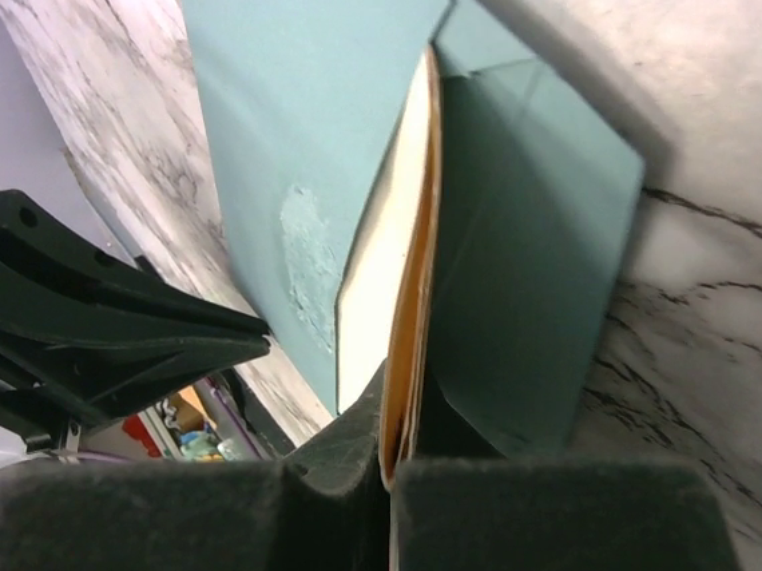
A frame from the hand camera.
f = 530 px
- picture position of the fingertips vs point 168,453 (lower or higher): higher
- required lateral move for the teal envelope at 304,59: left
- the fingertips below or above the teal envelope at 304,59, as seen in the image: below
